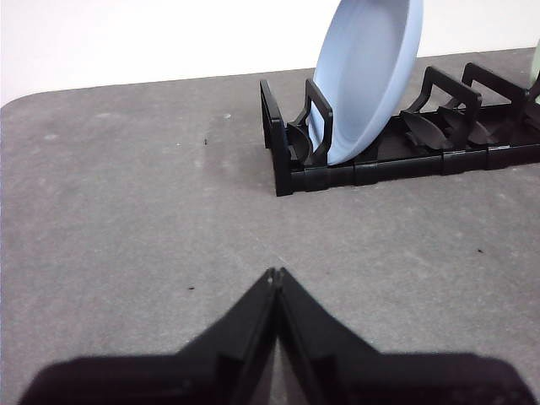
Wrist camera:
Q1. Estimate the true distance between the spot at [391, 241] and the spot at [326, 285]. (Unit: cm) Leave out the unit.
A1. 7

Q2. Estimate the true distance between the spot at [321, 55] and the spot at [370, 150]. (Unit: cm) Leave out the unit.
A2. 15

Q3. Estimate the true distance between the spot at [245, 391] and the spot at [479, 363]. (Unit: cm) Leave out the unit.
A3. 4

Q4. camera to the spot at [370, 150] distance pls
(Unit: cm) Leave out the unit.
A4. 36

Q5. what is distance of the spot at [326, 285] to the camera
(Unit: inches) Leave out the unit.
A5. 11

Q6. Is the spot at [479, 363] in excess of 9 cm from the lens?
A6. No.

